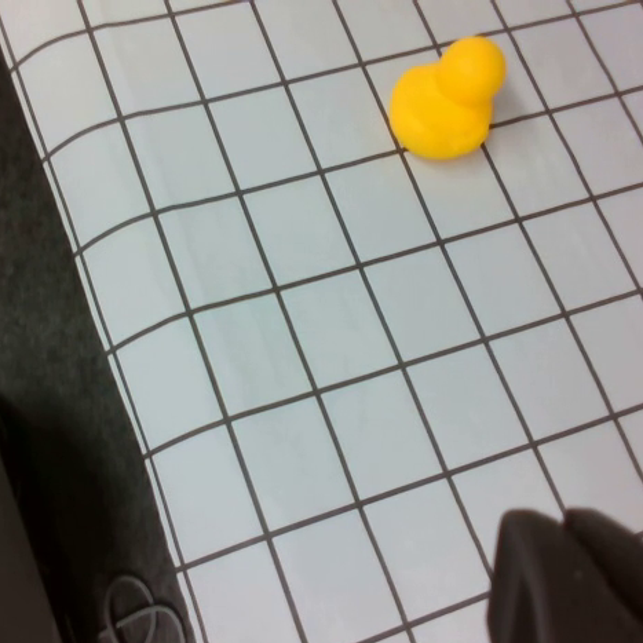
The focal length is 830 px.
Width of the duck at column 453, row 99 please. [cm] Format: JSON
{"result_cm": 4.4}
